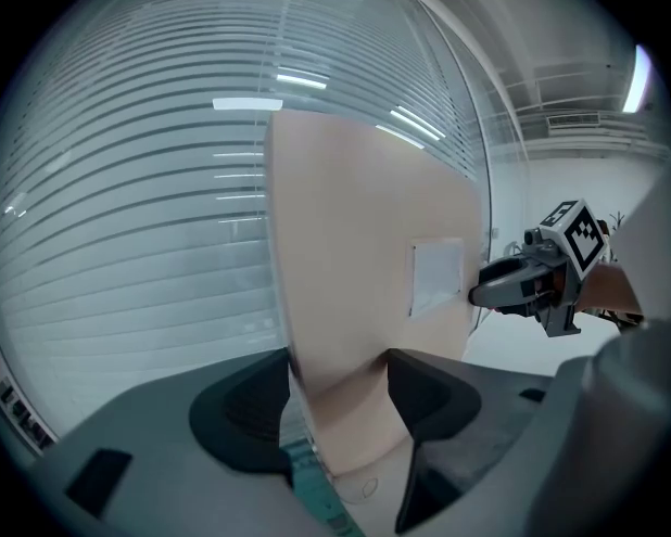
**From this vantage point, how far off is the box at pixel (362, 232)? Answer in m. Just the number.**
0.080

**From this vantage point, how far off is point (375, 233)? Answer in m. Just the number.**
0.084

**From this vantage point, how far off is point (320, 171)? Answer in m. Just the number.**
0.068

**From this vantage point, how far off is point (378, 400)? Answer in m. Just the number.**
0.096

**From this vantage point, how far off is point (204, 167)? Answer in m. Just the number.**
0.099

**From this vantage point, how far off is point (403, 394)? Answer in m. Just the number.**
0.071

